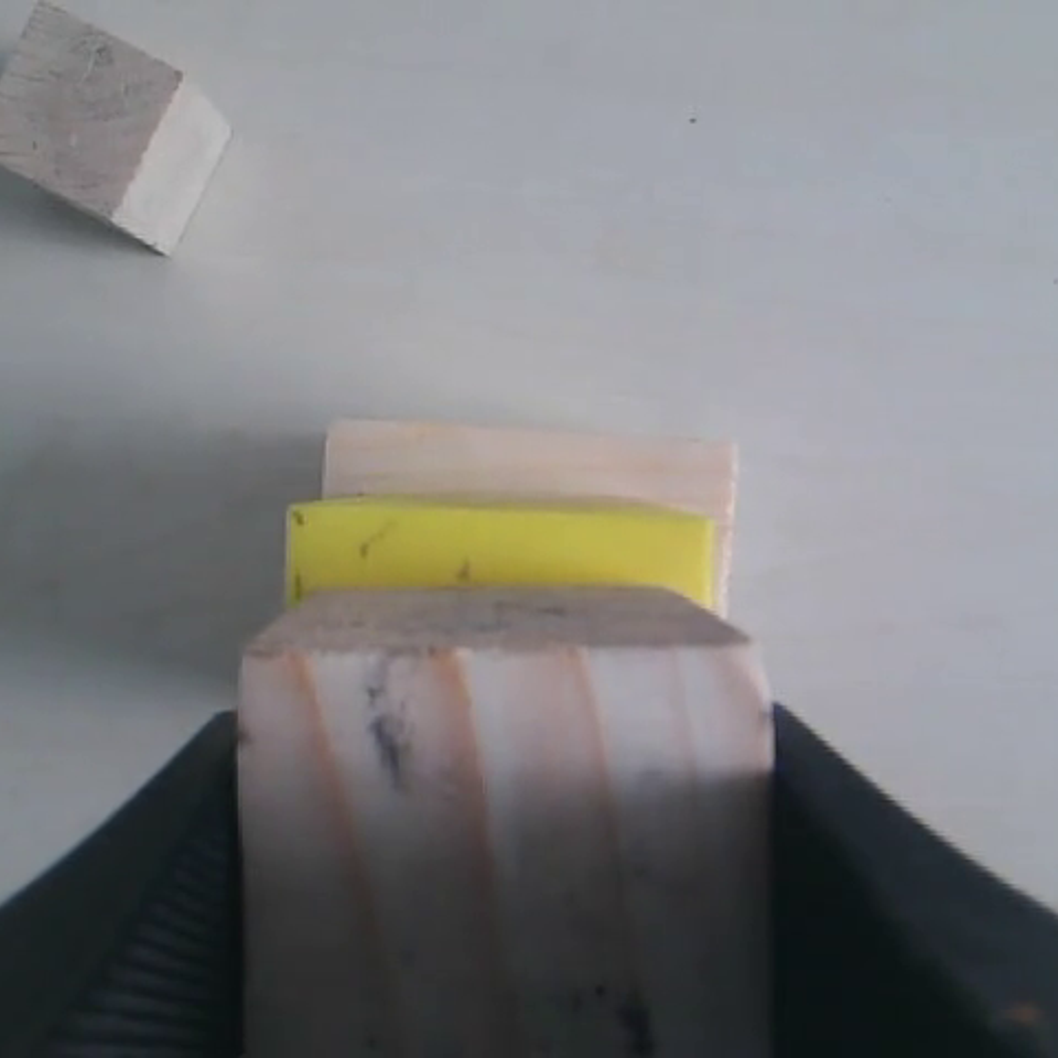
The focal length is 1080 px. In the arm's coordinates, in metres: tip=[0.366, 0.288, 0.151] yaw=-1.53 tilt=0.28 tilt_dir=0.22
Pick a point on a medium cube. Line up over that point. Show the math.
Medium cube: at (505, 838)
Going straight down, the gripper lands at: (499, 792)
Error right in the image ≈ 0.001 m
Error up in the image ≈ 0.004 m
Image right, in the arm's axes = (cos(yaw), sin(yaw)) = (cos(-1.53), sin(-1.53)) = (0.041, -0.999)
Image up, in the arm's axes = (-sin(yaw), cos(yaw)) = (0.999, 0.041)
Move = error right * image right + error up * image up = 0.001 * (0.041, -0.999) + 0.004 * (0.999, 0.041) = (0.004, -0.001) m
Target = tip + move = (0.366, 0.288) + (0.004, -0.001) = (0.370, 0.287) m
Length of the move = sqrt(0.004^2 + (-0.001)^2) = 0.004 m
Lined up before the move (within 0.02 m)? 0.004 < 0.02, so yes
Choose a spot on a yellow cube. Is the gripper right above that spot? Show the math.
Yellow cube: at (494, 554)
Going straight down, the gripper lands at: (499, 792)
Error right in the image ≈ -0.002 m
Error up in the image ≈ 0.022 m
Image right, in the arm's axes = (cos(yaw), sin(yaw)) = (cos(-1.53), sin(-1.53)) = (0.041, -0.999)
Image up, in the arm's axes = (-sin(yaw), cos(yaw)) = (0.999, 0.041)
Move = error right * image right + error up * image up = -0.002 * (0.041, -0.999) + 0.022 * (0.999, 0.041) = (0.022, 0.003) m
Target = tip + move = (0.366, 0.288) + (0.022, 0.003) = (0.388, 0.291) m
Length of the move = sqrt(0.022^2 + 0.003^2) = 0.022 m
Lined up (within 0.02 m)? 0.022 >= 0.02, so no
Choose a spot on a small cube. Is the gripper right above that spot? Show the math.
Small cube: at (104, 124)
Going straight down, the gripper lands at: (499, 792)
Error right in the image ≈ -0.095 m
Error up in the image ≈ 0.103 m
Image right, in the arm's axes = (cos(yaw), sin(yaw)) = (cos(-1.53), sin(-1.53)) = (0.041, -0.999)
Image up, in the arm's axes = (-sin(yaw), cos(yaw)) = (0.999, 0.041)
Move = error right * image right + error up * image up = -0.095 * (0.041, -0.999) + 0.103 * (0.999, 0.041) = (0.099, 0.099) m
Target = tip + move = (0.366, 0.288) + (0.099, 0.099) = (0.465, 0.387) m
Length of the move = sqrt(0.099^2 + 0.099^2) = 0.140 m
Lined up (within 0.02 m)? 0.140 >= 0.02, so no
